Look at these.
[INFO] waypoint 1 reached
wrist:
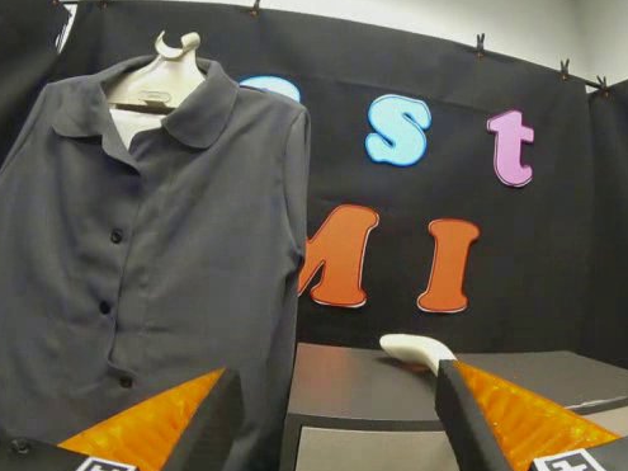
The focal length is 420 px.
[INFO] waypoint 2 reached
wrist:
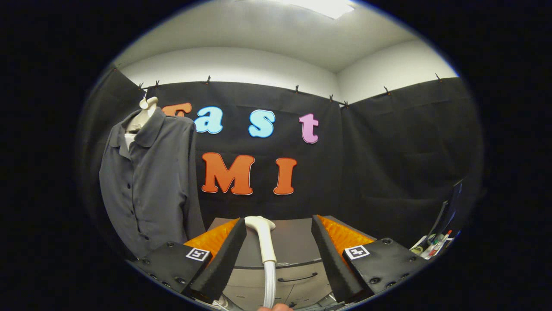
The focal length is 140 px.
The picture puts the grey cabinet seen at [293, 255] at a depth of 0.302 meters.
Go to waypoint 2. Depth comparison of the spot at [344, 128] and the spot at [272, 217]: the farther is the spot at [344, 128].
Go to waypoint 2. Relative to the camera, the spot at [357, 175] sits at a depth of 1.157 meters.
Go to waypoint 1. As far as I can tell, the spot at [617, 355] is 1.101 meters from the camera.
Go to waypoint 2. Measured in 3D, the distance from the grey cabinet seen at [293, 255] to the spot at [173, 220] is 0.334 meters.
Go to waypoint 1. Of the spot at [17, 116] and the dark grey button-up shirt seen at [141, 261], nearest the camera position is the dark grey button-up shirt seen at [141, 261].
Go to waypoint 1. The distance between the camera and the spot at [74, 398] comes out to 0.412 meters.
